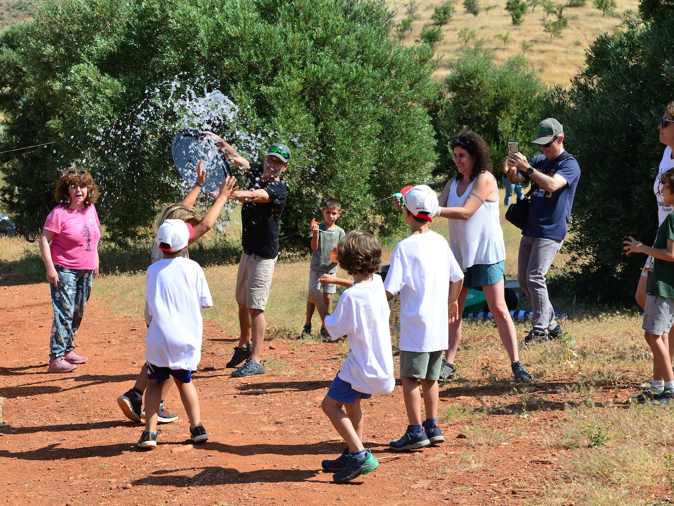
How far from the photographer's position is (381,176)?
17575 mm

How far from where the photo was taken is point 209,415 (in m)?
5.87

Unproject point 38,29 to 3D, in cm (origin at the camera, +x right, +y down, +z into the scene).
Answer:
(-716, -535, 1725)

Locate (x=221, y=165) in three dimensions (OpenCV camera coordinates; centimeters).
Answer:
(-167, -126, 1038)

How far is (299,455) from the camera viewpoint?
4.88m

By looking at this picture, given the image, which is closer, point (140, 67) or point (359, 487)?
point (359, 487)

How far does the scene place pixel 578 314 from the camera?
9827mm

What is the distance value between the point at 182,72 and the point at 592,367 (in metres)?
11.6

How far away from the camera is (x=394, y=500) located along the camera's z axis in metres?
4.05

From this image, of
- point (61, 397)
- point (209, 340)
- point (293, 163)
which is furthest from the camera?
point (293, 163)

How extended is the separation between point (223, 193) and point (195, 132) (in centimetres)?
926

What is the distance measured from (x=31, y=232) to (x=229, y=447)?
20.2 meters

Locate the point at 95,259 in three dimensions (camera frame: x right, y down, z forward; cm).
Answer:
(-247, 7, 736)

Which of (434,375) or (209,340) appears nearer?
(434,375)

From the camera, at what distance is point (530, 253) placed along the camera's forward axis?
6999 millimetres

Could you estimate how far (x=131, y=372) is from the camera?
7396 mm

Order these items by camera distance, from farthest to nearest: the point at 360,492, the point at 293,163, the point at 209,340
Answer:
the point at 293,163, the point at 209,340, the point at 360,492

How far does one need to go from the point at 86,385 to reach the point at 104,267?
10.2 metres

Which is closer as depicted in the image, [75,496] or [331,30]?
[75,496]

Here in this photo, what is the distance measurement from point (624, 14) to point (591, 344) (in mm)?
8080

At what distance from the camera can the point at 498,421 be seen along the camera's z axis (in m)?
5.21

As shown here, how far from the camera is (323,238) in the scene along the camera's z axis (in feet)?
27.0

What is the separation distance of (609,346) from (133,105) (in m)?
11.2
